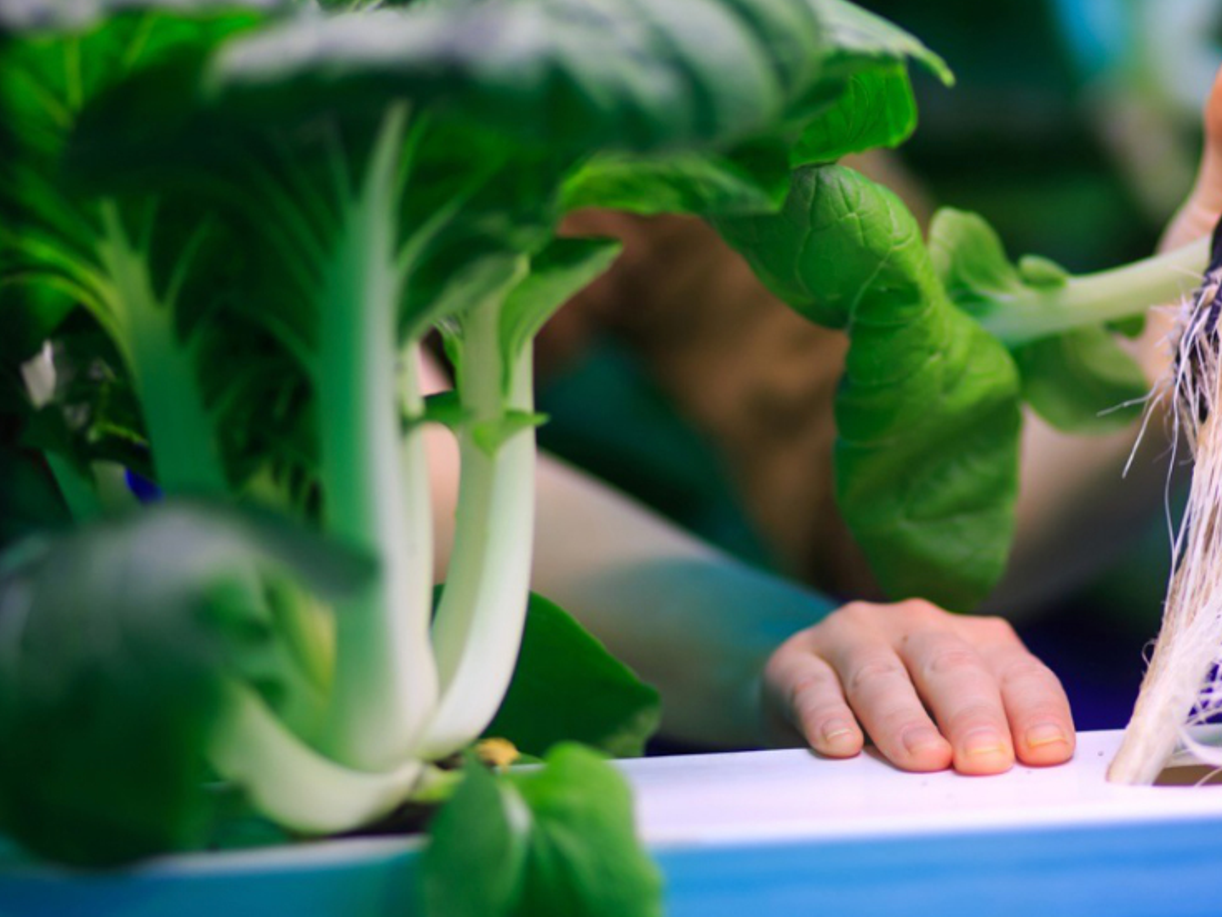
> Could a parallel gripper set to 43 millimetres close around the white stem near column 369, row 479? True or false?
true
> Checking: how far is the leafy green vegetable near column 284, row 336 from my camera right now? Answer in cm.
roughly 51 centimetres
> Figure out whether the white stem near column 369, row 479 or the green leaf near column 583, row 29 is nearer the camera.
the green leaf
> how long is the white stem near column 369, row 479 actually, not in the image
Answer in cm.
roughly 18 centimetres
